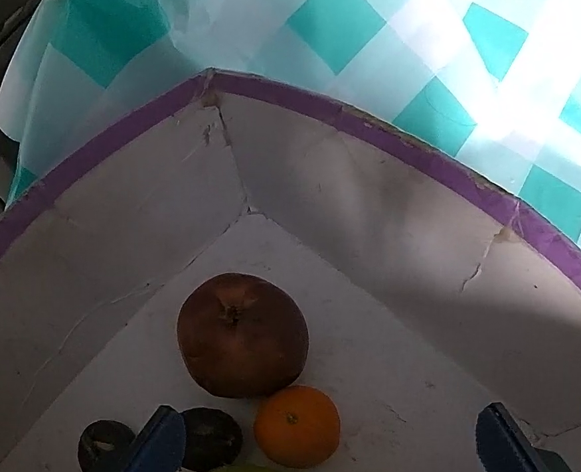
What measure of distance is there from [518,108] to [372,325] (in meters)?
0.229

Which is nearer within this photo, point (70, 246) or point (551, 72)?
point (70, 246)

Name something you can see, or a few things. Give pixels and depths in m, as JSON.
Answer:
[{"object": "red-brown apple", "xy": [241, 335], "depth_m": 0.173}]

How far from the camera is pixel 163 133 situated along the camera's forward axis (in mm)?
195

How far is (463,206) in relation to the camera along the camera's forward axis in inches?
5.70

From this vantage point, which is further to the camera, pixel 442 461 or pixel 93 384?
pixel 93 384

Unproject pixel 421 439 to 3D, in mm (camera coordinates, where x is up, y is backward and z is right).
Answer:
(-103, -184, 67)

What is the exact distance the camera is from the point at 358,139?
0.164 metres

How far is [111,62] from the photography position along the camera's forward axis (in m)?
0.180

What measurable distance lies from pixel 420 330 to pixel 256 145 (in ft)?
0.440

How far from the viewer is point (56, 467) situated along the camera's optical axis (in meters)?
0.198

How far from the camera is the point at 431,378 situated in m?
0.201

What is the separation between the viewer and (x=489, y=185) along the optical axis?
0.430 feet

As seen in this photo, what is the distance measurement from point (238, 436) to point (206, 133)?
15.6cm

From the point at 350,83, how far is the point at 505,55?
149 mm

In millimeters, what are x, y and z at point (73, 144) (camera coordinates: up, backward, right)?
(51, -188, -112)

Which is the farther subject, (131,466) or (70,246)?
(70,246)

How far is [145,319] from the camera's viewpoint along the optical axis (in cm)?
24.5
